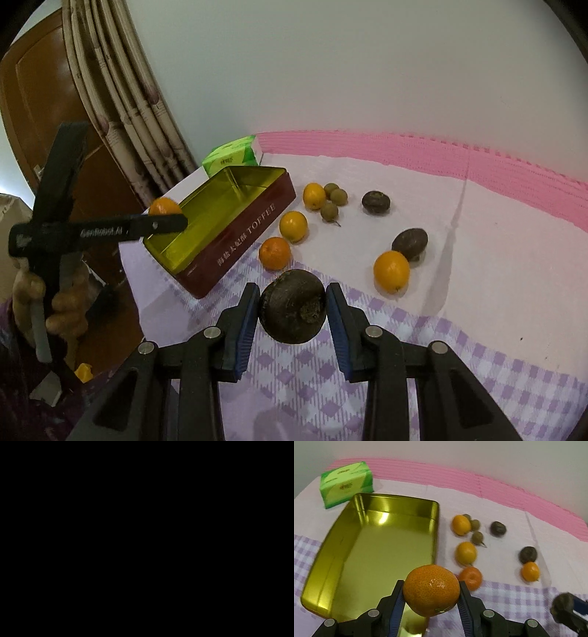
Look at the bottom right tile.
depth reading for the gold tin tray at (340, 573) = 22 cm.
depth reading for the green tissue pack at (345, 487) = 29 cm.
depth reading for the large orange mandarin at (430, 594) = 9 cm.
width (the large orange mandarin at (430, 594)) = 4 cm.
